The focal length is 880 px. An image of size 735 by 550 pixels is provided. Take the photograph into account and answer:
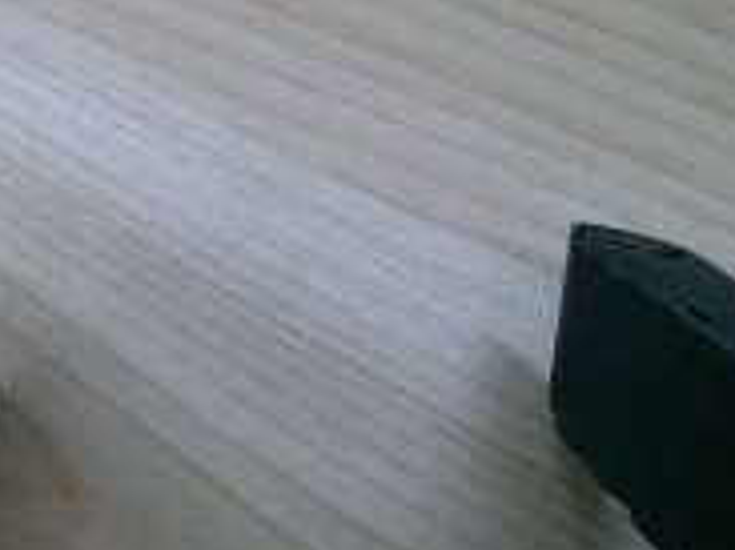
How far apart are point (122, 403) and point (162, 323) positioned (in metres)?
0.01

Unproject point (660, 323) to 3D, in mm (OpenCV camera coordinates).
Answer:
(24, 4, 79)

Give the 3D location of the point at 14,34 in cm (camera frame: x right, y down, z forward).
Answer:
(-5.4, -3.7, 12.5)

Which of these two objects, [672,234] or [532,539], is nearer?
[532,539]

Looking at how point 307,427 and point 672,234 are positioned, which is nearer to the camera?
point 307,427

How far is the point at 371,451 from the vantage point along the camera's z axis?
0.11m

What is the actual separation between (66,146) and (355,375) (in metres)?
0.05

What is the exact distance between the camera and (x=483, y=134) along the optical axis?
5.10 inches

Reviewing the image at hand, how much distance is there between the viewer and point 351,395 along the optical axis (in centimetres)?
10.8

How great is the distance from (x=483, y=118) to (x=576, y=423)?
4.9 cm

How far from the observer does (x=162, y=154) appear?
11.9 cm

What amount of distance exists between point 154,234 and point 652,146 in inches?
2.83

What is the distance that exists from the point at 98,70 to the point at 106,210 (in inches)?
0.97

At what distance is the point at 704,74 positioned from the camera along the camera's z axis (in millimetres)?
141

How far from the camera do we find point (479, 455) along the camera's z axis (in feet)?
0.35

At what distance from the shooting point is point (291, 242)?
11.7cm

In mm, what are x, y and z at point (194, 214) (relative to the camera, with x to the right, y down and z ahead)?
(-23, -8, 116)

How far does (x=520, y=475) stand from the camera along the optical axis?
108 mm

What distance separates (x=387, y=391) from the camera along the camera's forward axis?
0.11m

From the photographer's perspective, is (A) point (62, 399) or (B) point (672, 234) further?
(B) point (672, 234)
